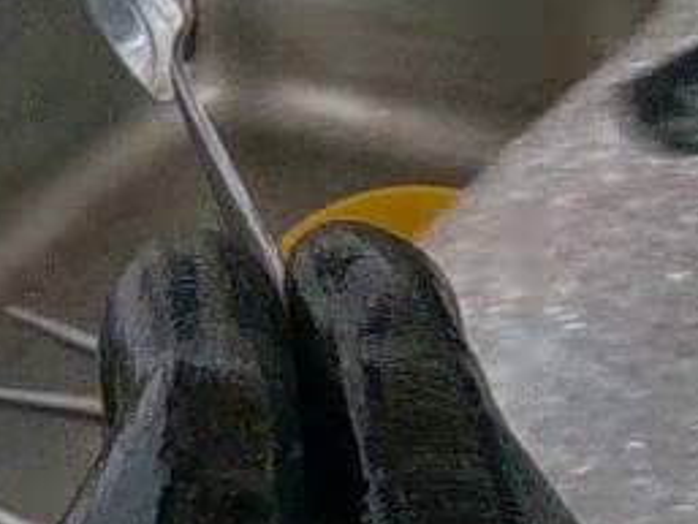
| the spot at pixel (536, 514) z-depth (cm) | 7 |
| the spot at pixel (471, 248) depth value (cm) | 23 |
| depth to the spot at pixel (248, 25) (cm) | 58 |
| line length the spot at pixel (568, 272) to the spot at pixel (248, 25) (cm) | 39 |
